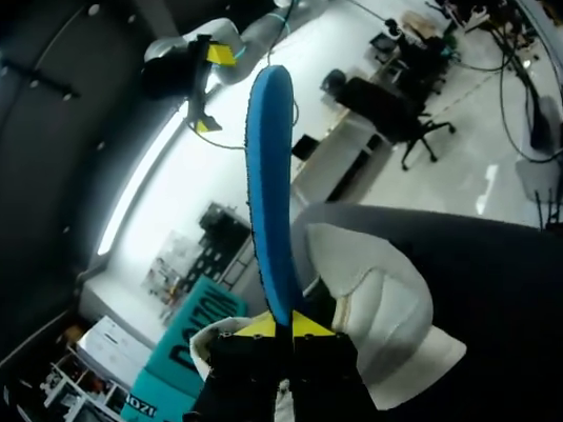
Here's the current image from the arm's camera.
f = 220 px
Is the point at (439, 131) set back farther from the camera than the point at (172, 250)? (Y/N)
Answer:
N.
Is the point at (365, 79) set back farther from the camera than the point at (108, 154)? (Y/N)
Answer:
Y.
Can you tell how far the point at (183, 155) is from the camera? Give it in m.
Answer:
2.97 m.
